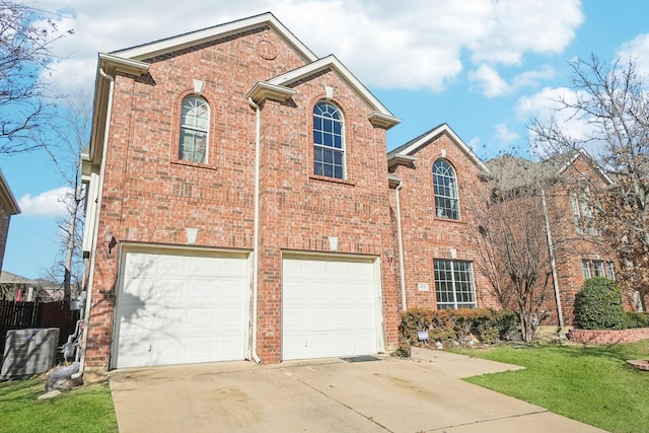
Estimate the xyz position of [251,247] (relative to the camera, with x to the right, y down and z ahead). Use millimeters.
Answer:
(-1751, 759, 10117)

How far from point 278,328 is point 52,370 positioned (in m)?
4.55

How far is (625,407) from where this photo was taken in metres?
6.83

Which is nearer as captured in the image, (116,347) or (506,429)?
(506,429)

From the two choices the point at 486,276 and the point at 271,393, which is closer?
the point at 271,393

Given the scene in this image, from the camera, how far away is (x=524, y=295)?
45.9 feet

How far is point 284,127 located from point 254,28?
331 centimetres

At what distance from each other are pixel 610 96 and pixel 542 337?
29.2ft

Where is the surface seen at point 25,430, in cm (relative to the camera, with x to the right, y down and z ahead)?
(-369, 264, 517)

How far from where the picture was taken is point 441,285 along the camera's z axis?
47.9ft

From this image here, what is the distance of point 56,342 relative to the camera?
9.20m

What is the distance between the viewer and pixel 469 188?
16031 mm

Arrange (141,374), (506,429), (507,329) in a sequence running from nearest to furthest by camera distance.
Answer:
(506,429) → (141,374) → (507,329)

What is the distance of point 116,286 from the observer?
8.54 metres

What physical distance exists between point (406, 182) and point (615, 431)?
9.96 meters

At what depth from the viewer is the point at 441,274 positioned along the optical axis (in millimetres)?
14719

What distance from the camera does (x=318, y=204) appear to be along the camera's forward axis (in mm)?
10703

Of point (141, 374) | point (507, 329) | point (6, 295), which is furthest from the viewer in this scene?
point (6, 295)

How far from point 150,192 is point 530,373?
9030mm

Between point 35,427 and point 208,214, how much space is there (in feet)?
17.5

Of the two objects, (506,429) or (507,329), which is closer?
(506,429)

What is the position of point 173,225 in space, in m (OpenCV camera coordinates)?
(-3.35, 0.20, 9.32)

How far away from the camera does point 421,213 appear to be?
14672mm
